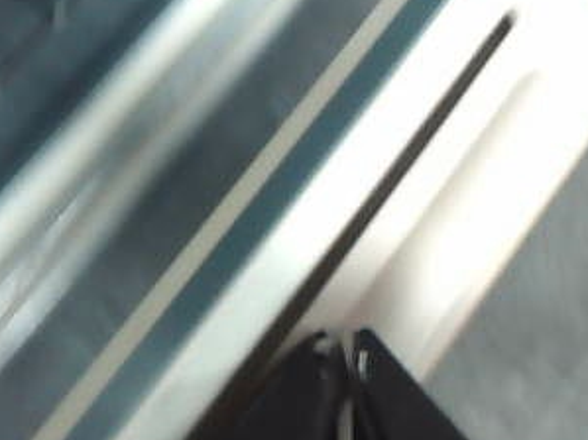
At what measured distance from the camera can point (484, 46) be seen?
0.398ft

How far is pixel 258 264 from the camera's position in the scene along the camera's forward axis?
106mm

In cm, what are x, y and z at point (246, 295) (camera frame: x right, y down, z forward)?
(-0.6, 0.9, 10.7)

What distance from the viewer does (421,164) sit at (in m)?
0.120

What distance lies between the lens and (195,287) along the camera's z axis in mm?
113

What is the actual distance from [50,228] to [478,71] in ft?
0.542

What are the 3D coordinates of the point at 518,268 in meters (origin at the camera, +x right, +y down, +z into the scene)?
(0.070, 0.015, 0.277)

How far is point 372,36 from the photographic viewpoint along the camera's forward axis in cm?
10.7

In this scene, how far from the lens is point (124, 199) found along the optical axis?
10.53 inches

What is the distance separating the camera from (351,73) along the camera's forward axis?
106 millimetres

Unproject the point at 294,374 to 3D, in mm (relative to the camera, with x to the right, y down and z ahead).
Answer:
(0, 18, 107)

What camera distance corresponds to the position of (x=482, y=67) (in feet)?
0.452

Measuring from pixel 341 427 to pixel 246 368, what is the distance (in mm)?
14

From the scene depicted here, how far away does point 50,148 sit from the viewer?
0.265 meters
